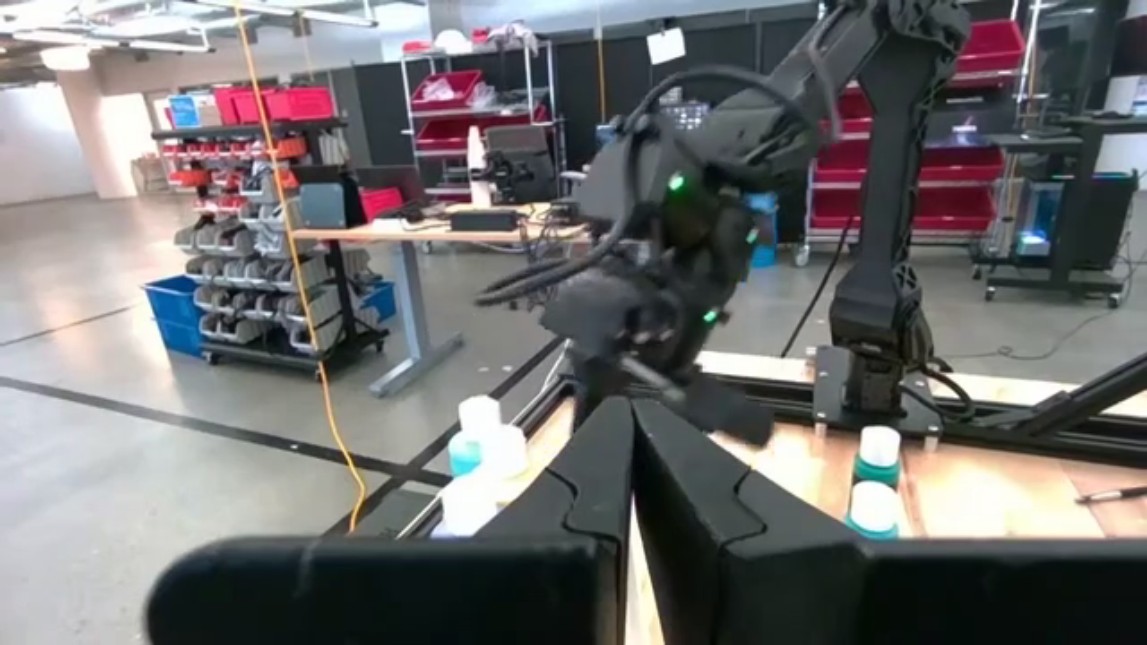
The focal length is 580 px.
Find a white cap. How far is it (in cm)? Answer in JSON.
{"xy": [873, 507], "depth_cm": 38.3}
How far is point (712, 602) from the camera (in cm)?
6.2
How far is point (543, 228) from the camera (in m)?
2.186
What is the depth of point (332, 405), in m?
2.661
